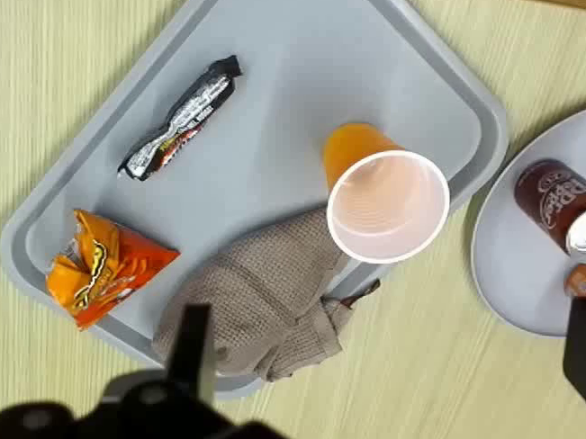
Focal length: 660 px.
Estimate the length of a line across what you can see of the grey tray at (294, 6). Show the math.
Actual size ≈ 41.1 cm
Edge pixels: (126, 350), (407, 2)
Size in the image = √((407 − 126)² + (350 − 2)²) = 447 px
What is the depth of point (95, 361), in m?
0.68
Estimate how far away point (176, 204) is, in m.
0.60
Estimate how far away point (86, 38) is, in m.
0.52
